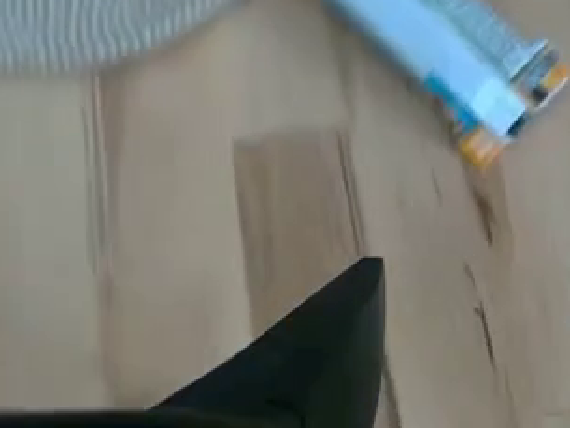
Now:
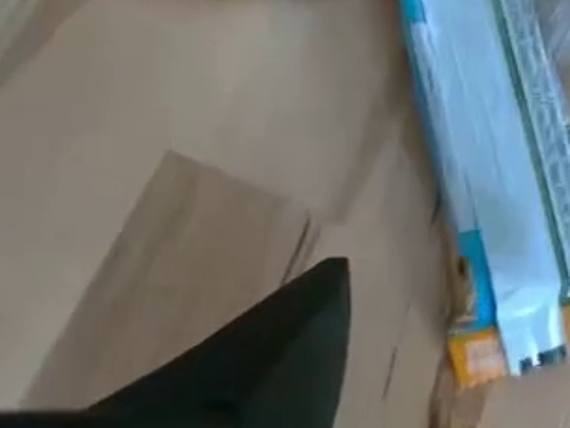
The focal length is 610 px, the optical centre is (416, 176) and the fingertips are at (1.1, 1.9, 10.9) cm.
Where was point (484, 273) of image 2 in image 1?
[451, 97]
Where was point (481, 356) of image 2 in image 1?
[483, 144]
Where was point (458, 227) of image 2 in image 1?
[421, 79]
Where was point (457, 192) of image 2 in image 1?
[409, 57]
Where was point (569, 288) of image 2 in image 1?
[508, 72]
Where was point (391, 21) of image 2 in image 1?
out of view
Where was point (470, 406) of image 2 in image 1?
[494, 177]
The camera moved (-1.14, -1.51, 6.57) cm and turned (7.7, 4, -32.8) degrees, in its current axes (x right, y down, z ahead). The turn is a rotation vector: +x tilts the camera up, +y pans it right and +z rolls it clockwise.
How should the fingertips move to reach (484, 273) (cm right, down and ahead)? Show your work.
In image 1: (451, 97)
Lens distortion: small
Corrected for the turn = (451, 97) rotated by (-7.7, -4, 32.8) degrees = (425, 195)
Disparity in y = 195 - 273 = -78 px
Pixels from centre = 195 - 176 = 19 px
Depth = (focal length * move down - pixels from centre * move ahead) / disparity = (610 * (-1.51) - 19 * 6.57) / (-78) = (-921.1 - 124.83) / (-78) = -1045.93 / (-78) = 13.4 cm
Right of the camera = (x - centre x) * depth / focal length = (484 - 416) * 13.4 / 610 = 1.5 cm
Down from the camera = (y - centre y) * depth / focal length = (273 - 176) * 13.4 / 610 = 2.1 cm
From the fingertips = (right, down, depth) - fingertips = (1.5, 2.1, 13.4) - (1.1, 1.9, 10.9) = (0.4, 0.2, 2.5) cm
Would closing now pinch that exact spot? no
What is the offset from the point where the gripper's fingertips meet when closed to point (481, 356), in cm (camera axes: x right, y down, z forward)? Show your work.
In image 1: (483, 144)
Lens distortion: small
Corrected for the turn = (483, 144) rotated by (-7.7, -4, 32.8) degrees = (426, 251)
Disparity in y = 251 - 356 = -105 px
Pixels from centre = 251 - 176 = 75 px
Depth = (focal length * move down - pixels from centre * move ahead) / disparity = (610 * (-1.51) - 75 * 6.57) / (-105) = (-921.1 - 492.75) / (-105) = -1413.85 / (-105) = 13.5 cm
Right of the camera = (x - centre x) * depth / focal length = (481 - 416) * 13.5 / 610 = 1.4 cm
Down from the camera = (y - centre y) * depth / focal length = (356 - 176) * 13.5 / 610 = 4.0 cm
From the fingertips = (right, down, depth) - fingertips = (1.4, 4.0, 13.5) - (1.1, 1.9, 10.9) = (0.3, 2.1, 2.6) cm
Would closing now pinch that exact spot? no
